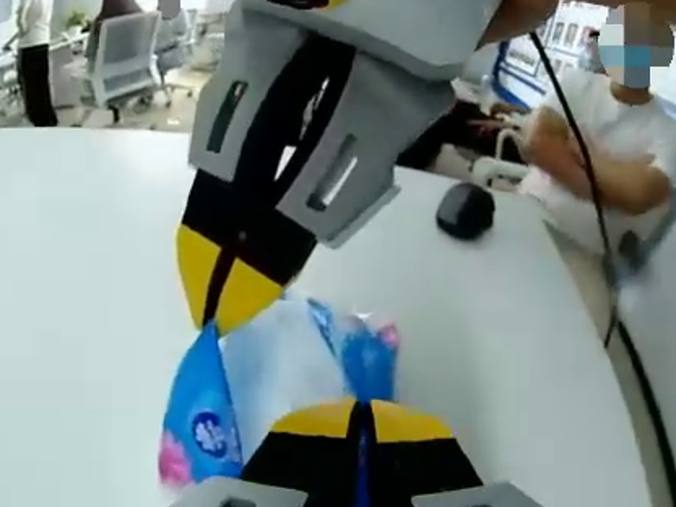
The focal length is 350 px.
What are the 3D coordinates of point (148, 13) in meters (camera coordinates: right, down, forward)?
(-1.198, -1.432, 1.478)

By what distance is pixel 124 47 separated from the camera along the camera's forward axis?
4.851 ft

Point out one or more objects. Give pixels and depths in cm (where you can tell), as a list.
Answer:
- smooth white table [21, 270]
- white shirt [631, 147]
- black mouse [467, 210]: 34.1 cm

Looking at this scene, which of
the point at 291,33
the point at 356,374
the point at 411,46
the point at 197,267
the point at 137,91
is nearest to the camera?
the point at 411,46

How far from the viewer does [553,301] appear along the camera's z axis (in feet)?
0.94

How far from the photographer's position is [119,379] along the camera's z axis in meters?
0.18

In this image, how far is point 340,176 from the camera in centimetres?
10.6

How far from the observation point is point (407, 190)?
40.2 cm

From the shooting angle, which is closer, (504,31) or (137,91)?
(504,31)

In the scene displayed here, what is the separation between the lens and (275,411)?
0.425ft

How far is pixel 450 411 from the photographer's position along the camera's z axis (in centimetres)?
19.6

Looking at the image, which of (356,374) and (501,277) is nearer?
(356,374)

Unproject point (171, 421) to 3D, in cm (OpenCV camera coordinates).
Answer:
(-7.6, 7.6, 12.8)

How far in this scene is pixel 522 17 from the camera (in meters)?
0.09

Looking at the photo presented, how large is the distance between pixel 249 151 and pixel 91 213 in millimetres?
288

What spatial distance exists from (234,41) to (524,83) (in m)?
3.38

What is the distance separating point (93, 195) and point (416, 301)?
14.03 inches

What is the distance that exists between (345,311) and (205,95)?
7.22 inches
